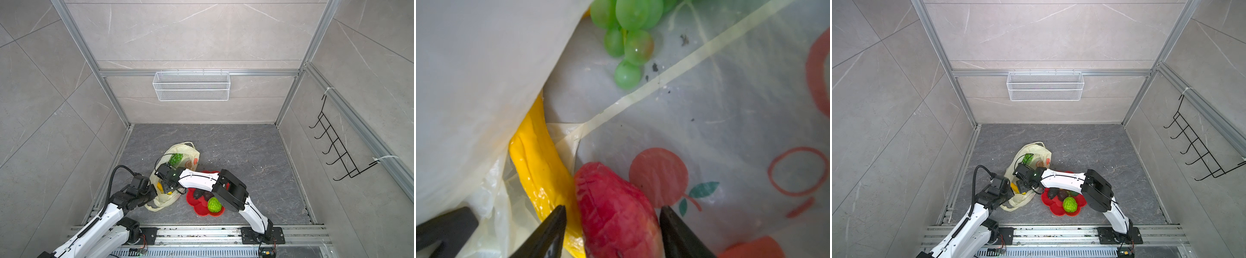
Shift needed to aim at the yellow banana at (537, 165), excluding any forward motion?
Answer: Left: 52 mm, up: 22 mm
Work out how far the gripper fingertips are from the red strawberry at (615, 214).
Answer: 17 mm
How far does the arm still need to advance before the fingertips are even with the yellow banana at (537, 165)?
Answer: 18 mm
